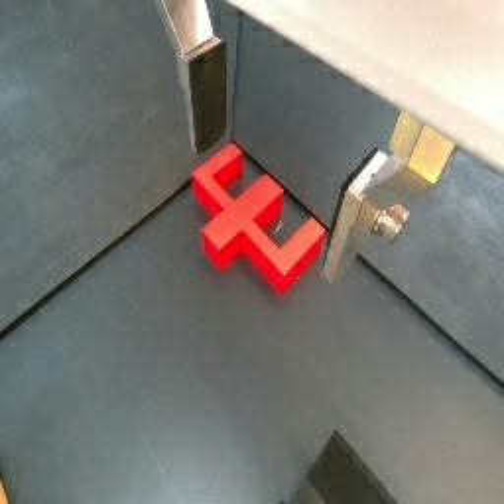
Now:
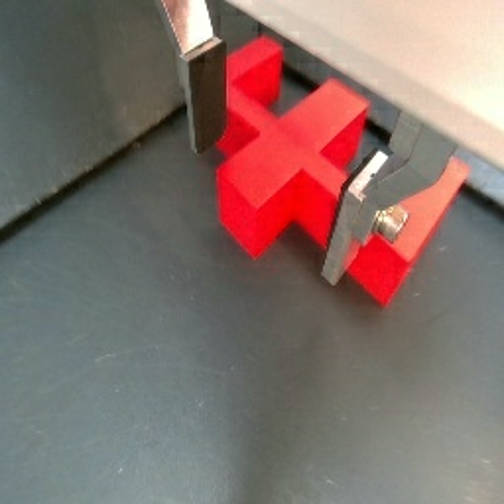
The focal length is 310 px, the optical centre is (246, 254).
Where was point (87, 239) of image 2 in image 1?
[137, 260]
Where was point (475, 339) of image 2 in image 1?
[322, 312]
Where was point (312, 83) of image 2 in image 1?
[262, 167]
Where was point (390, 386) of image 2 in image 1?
[277, 331]
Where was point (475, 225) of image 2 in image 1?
hidden
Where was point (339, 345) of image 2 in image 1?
[256, 313]
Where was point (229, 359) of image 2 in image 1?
[205, 318]
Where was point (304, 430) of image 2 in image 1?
[236, 347]
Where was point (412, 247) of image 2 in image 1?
[287, 267]
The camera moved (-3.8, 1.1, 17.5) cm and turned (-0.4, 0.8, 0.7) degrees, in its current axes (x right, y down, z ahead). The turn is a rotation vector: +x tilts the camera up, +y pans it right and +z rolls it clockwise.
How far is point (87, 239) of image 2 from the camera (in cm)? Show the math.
In image 1: (137, 260)
Lens distortion: small
Corrected for the turn = (137, 260) rotated by (0.4, -0.8, -0.7) degrees = (132, 259)
Disparity in x = 132 - 87 = 45 px
Pixels from centre = 132 - 246 = -114 px
Depth = (focal length * move right - pixels from centre * move ahead) / disparity = (310 * (-3.8) - (-114) * 17.5) / 45 = (-1178 - (-1995)) / 45 = 817 / 45 = 18.2 cm
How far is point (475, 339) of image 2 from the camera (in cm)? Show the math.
In image 1: (322, 312)
Lens distortion: small, but non-square pixels can throw off triangulation
Depth by eye: about 15.2 cm
